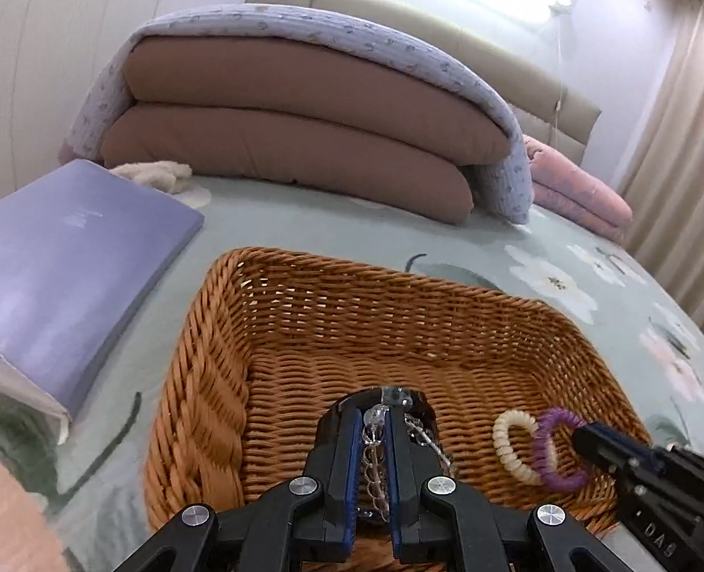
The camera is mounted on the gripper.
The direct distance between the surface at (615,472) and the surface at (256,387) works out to 0.213 m.
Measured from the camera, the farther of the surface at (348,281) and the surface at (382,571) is the surface at (348,281).
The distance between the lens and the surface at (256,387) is 0.197 m.
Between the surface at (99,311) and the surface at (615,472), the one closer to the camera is the surface at (615,472).
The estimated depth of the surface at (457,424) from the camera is 0.205 m.
